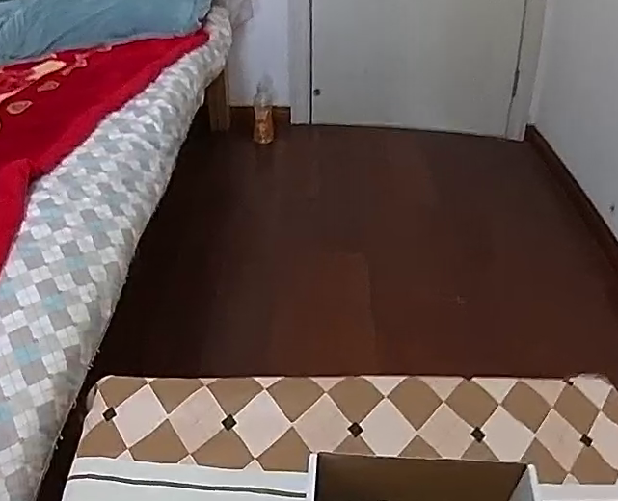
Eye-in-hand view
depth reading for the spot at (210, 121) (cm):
227.8
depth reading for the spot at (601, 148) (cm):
171.3
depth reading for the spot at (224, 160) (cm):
204.7
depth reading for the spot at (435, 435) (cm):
53.9
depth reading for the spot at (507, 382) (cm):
59.9
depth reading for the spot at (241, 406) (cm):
56.1
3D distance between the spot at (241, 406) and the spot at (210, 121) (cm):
186.7
